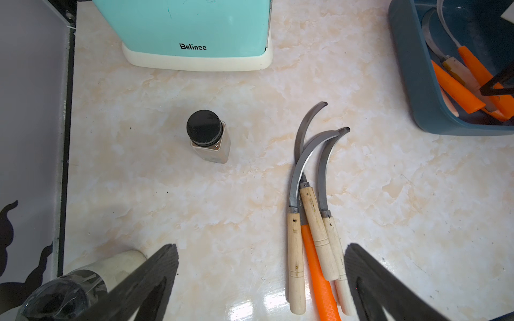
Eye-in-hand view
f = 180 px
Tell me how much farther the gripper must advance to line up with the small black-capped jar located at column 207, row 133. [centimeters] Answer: Around 14.3 cm to go.
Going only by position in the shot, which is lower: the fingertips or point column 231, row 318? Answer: Point column 231, row 318 is lower in the shot.
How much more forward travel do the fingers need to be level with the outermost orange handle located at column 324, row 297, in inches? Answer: Around 3.2 in forward.
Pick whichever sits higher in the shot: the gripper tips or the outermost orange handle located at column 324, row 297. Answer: The gripper tips are higher in the shot.
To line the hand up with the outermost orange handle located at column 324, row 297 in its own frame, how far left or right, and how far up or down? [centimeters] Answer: Go 9.3 cm to the right and 20.0 cm down.
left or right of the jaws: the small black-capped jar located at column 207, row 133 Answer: My answer: left.
